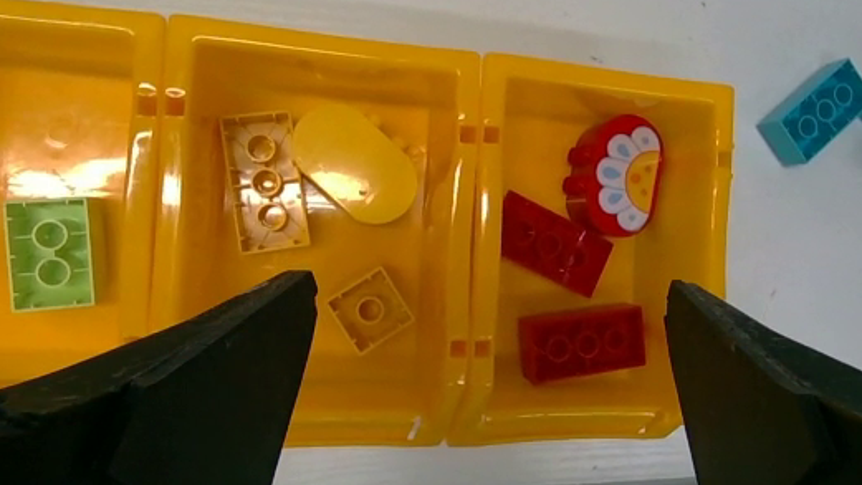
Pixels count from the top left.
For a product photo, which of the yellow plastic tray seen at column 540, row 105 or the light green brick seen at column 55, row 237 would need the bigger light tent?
the yellow plastic tray

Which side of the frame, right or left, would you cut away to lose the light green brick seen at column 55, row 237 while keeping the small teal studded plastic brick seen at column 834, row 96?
left

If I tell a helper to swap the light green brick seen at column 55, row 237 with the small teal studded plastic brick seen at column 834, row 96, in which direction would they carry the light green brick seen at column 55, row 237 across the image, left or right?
right

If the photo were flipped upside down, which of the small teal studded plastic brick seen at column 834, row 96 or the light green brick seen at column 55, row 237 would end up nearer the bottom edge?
the small teal studded plastic brick

